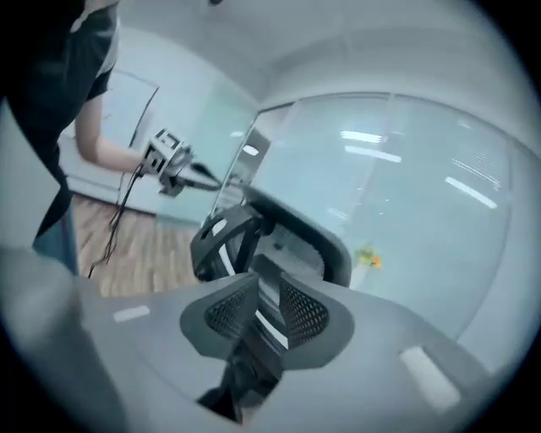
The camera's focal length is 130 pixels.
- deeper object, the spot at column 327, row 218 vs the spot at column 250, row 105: The spot at column 250, row 105
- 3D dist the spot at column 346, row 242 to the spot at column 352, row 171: 49.2 cm
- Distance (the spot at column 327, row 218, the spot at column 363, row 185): 33.1 cm
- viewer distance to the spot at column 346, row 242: 72.6 cm
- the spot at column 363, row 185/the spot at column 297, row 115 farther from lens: The spot at column 297, row 115
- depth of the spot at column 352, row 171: 78.2 cm
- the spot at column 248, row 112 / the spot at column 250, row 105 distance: 12.7 cm
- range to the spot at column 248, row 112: 183.3 cm
